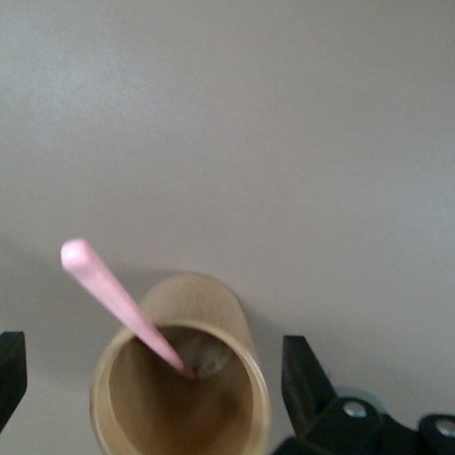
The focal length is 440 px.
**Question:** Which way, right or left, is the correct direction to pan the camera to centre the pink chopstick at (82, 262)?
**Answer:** Left

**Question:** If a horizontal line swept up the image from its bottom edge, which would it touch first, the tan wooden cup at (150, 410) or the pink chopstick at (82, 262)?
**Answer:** The tan wooden cup

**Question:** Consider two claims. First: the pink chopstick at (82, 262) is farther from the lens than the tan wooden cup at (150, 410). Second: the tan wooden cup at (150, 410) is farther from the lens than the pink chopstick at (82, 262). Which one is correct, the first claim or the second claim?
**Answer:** The second claim

